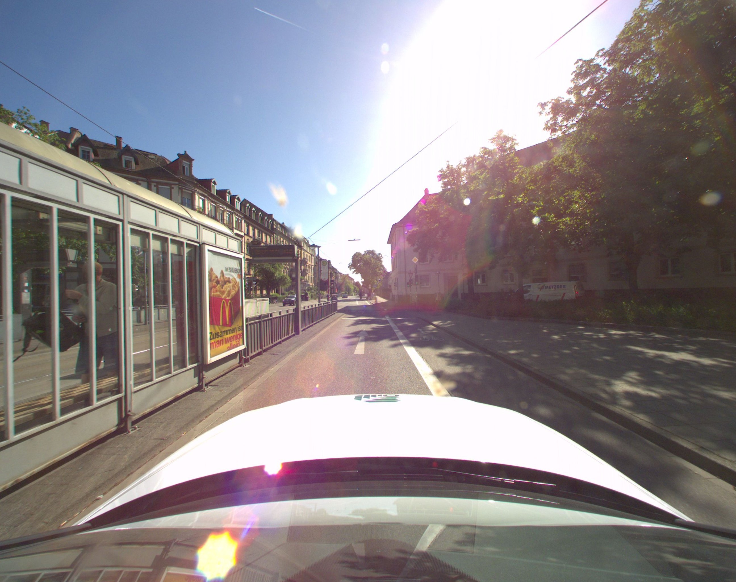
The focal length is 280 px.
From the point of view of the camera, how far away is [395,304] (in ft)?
115

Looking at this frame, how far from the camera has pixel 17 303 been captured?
6.81 ft

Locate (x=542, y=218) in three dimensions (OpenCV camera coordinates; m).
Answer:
(9.44, -3.91, 15.34)

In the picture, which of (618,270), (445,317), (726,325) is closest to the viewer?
(726,325)

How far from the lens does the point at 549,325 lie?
9.59m

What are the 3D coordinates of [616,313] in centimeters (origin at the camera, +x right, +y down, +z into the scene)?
(791, 76, 896)

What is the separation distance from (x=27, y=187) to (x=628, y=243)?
95.9 feet

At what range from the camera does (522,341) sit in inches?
295

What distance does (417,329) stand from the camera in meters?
11.5

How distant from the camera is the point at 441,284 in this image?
113 ft

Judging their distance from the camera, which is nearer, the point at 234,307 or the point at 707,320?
the point at 234,307

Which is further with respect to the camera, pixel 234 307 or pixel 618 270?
pixel 618 270

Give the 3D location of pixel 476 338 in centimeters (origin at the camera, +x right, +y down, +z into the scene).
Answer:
(323, 150, 858)

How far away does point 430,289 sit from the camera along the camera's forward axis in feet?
115

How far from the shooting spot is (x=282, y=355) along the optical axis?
6652mm

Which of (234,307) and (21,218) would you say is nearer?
(21,218)

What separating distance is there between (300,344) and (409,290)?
95.0 ft

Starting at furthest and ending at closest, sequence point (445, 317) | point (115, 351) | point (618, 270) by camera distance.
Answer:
point (618, 270) → point (445, 317) → point (115, 351)

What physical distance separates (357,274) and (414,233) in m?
48.7

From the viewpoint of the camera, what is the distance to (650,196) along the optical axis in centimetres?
725

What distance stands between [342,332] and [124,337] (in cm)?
838

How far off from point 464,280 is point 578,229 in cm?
2156

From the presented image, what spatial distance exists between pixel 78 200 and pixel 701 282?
31965 mm
